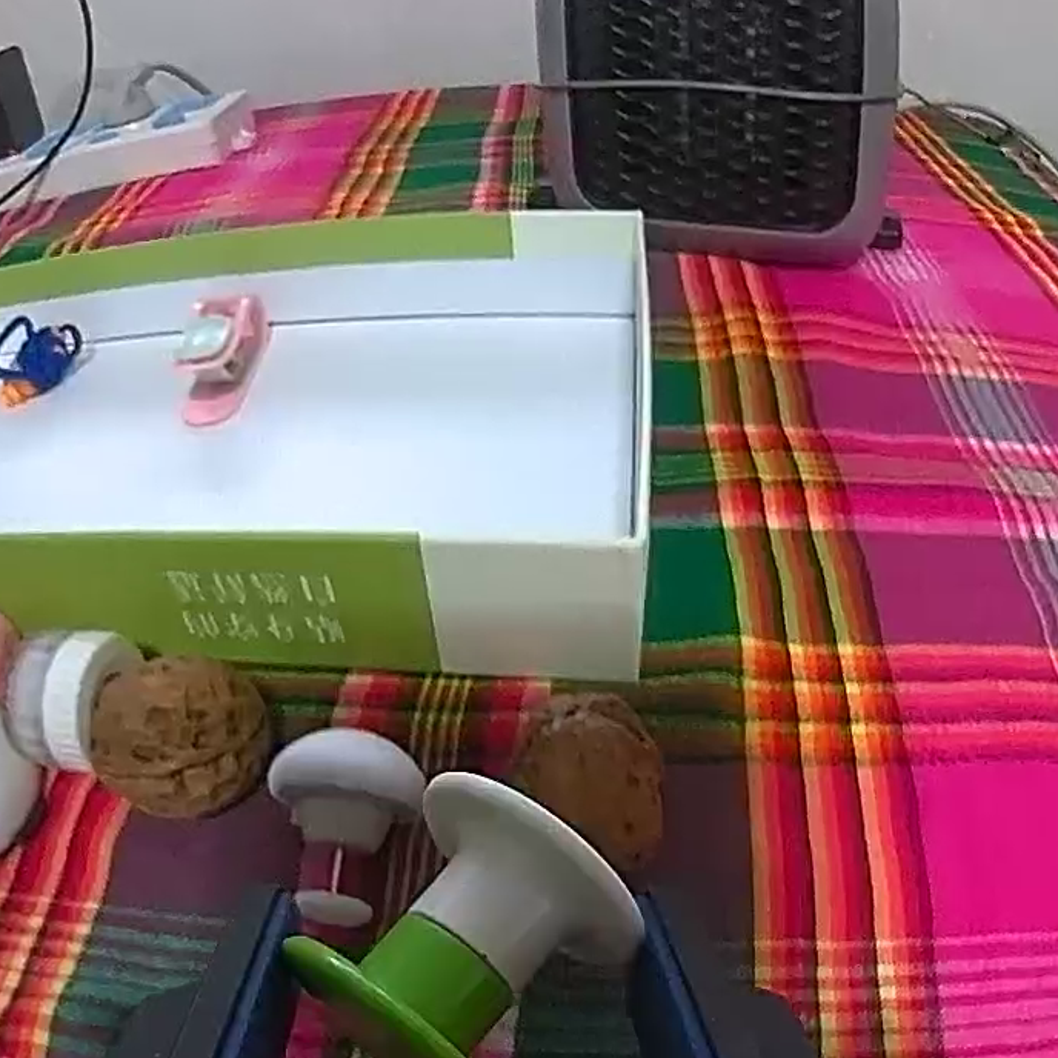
After a horizontal mirror of the image, is the walnut found to the right or left of the green-and-white spool?
right

Which vertical line of a 3x3 composition grid lies farther from the walnut: left or right?
right

